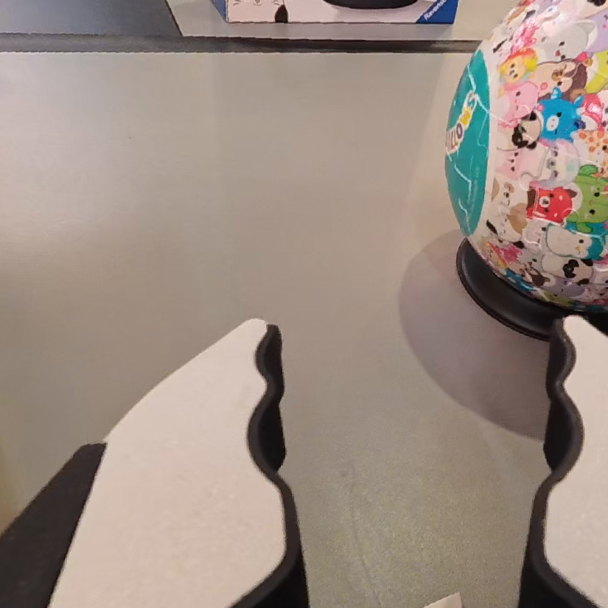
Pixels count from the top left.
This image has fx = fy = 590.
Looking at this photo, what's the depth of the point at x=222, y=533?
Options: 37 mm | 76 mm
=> 76 mm
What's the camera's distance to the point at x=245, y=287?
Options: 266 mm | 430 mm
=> 266 mm
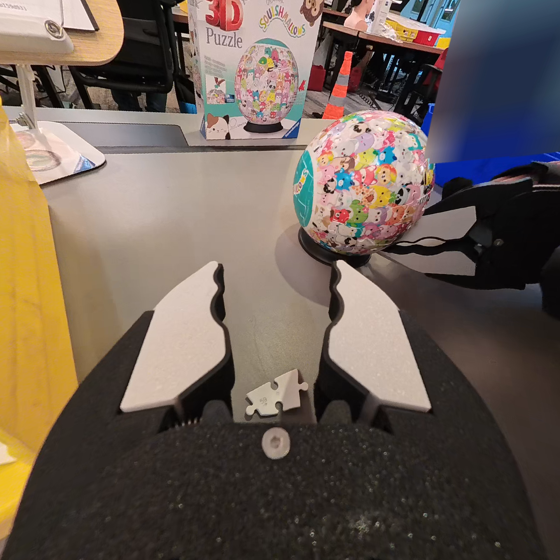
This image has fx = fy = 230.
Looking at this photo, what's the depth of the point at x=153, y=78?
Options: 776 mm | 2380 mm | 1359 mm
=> 1359 mm
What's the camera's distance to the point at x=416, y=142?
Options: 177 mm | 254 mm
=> 177 mm
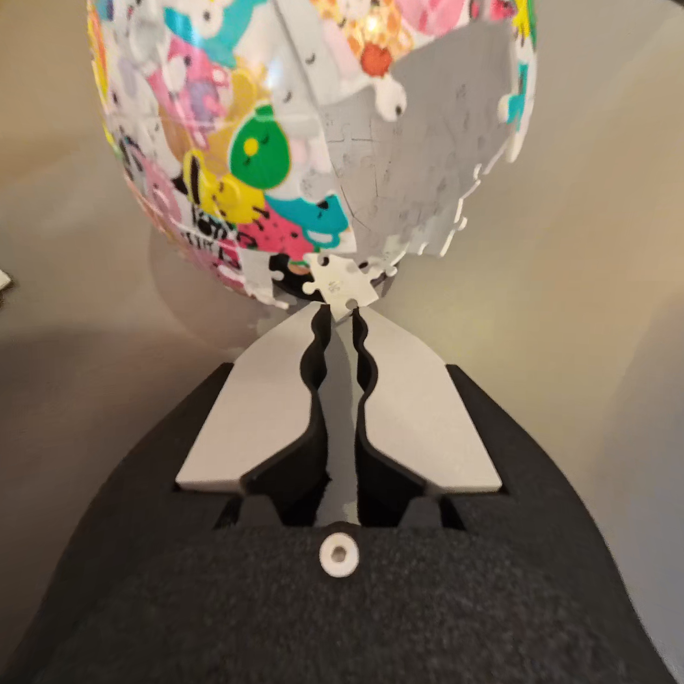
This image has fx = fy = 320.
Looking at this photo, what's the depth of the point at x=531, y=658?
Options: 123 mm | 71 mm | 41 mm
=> 41 mm
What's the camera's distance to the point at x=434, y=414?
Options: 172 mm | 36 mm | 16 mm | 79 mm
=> 79 mm
